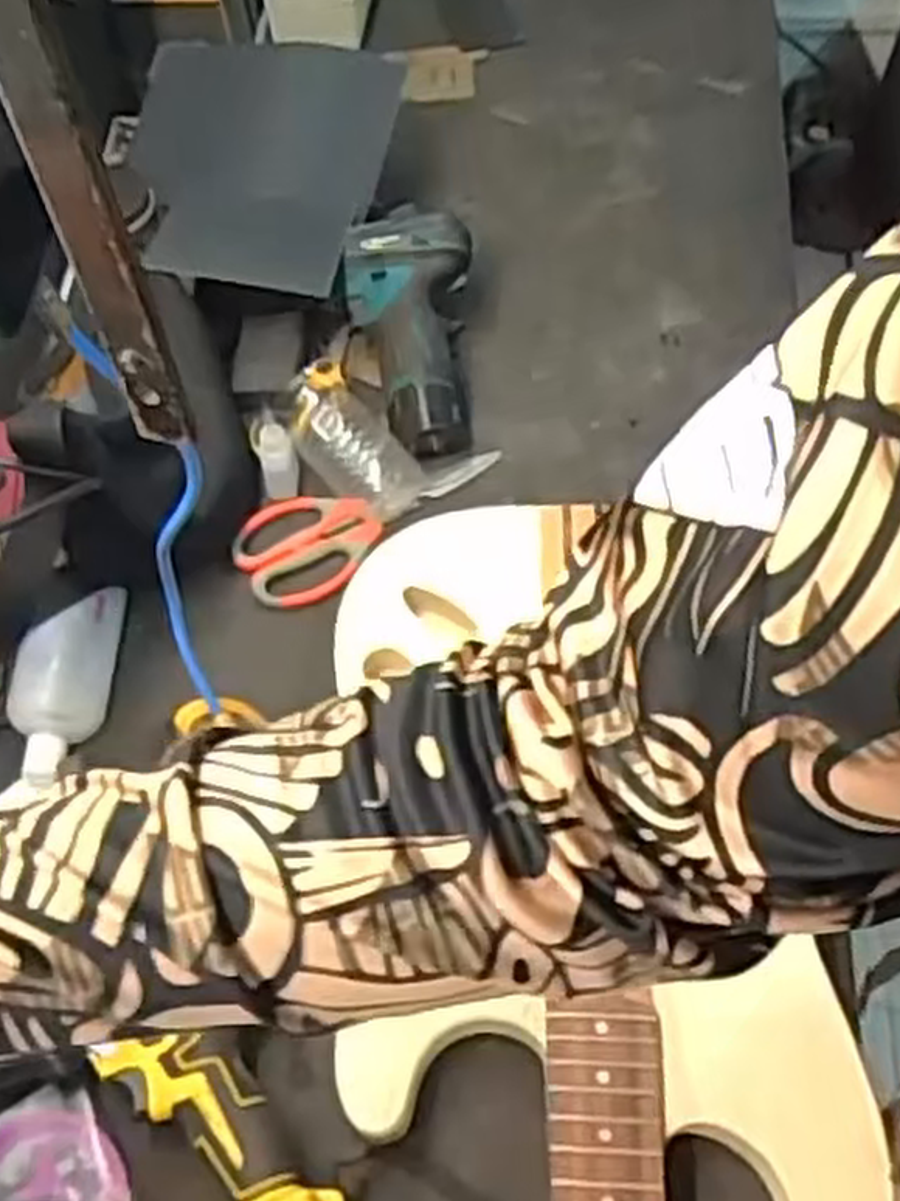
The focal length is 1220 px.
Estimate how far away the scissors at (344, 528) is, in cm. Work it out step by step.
Edges: (247, 518), (497, 463)
Actual span parallel to the image plane ≈ 18.2 cm
Apparent span = √((497 - 247)² + (518 - 463)²) = 256 px
Depth = focal length × actual span / apparent span = 1220 × 18.2 / 256 = 86.7 cm
